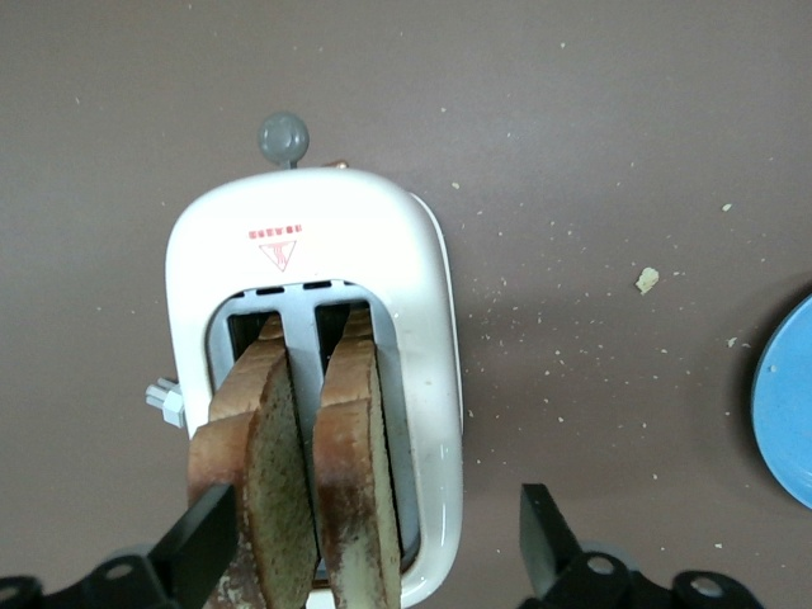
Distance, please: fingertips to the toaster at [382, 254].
Approx. 101 mm
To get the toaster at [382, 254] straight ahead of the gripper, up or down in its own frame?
Up
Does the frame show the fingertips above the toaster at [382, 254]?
No
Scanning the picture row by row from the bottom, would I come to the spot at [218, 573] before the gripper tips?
Yes
